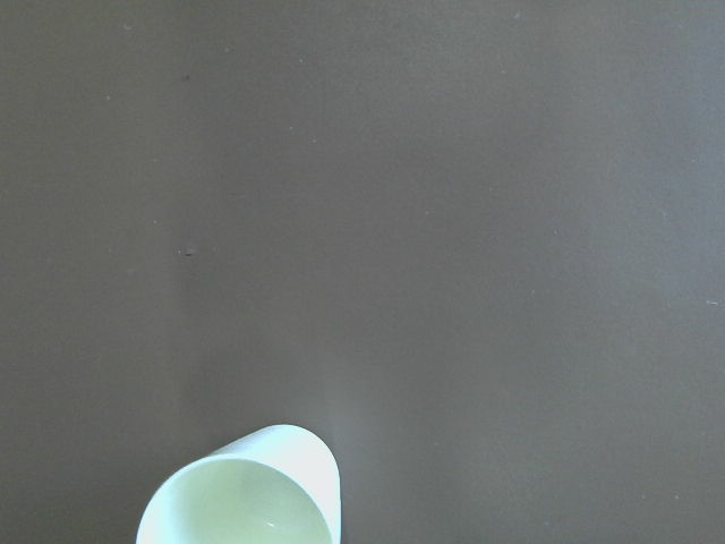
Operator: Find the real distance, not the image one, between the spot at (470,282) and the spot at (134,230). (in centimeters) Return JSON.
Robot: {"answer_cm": 18.0}
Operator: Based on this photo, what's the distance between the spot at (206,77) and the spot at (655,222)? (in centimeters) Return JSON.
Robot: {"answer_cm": 24.4}
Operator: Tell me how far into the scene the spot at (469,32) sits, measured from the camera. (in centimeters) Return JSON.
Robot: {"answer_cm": 27.1}
